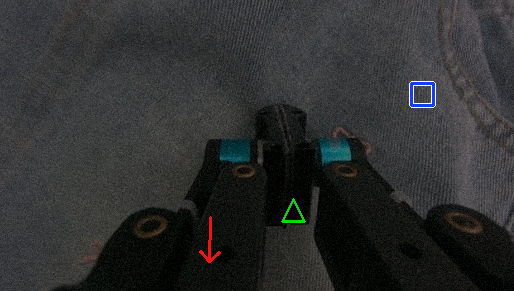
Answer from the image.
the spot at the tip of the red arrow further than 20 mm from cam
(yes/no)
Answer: yes
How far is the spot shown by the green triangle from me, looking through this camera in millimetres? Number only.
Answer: 97
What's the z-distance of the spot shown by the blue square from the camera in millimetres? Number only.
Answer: 139
